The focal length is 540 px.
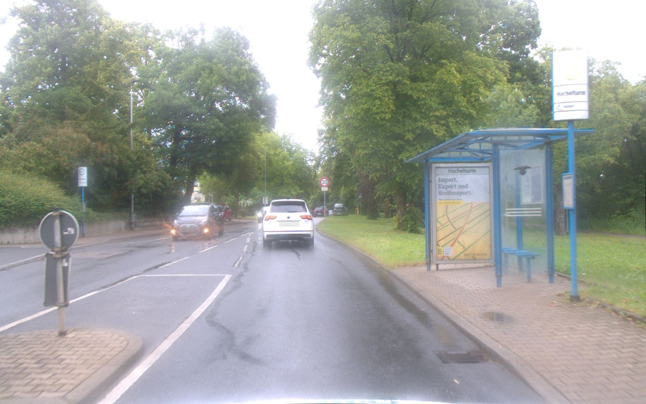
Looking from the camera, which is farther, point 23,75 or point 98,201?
point 23,75

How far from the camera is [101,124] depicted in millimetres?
28579

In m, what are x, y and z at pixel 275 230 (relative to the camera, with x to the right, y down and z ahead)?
(-1.78, 1.01, 18.12)

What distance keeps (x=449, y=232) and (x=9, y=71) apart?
3321 centimetres

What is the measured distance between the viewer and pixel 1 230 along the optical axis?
2143 centimetres

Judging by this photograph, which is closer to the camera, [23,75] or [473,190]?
[473,190]

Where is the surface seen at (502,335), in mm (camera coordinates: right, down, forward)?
(1857, 1390, 5799)

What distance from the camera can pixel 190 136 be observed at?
45308 millimetres

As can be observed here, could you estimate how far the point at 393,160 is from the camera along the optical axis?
23853 millimetres

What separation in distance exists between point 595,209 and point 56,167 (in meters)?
47.1

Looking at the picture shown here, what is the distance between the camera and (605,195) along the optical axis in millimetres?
47041

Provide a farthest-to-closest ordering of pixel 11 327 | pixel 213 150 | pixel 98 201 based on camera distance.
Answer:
pixel 213 150
pixel 98 201
pixel 11 327

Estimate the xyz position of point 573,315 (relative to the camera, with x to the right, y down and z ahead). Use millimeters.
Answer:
(2959, 1351, 6567)

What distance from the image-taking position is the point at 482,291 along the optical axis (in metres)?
8.47

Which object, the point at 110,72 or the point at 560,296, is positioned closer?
the point at 560,296

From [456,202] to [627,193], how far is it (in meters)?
42.3

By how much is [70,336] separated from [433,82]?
2017cm

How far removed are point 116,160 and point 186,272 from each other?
19.4m

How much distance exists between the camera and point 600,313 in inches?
259

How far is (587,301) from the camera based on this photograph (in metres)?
7.16

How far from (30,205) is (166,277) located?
14512 millimetres

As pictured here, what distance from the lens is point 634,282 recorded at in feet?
27.1

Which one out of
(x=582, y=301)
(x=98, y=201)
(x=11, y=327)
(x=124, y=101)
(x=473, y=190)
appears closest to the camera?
(x=11, y=327)
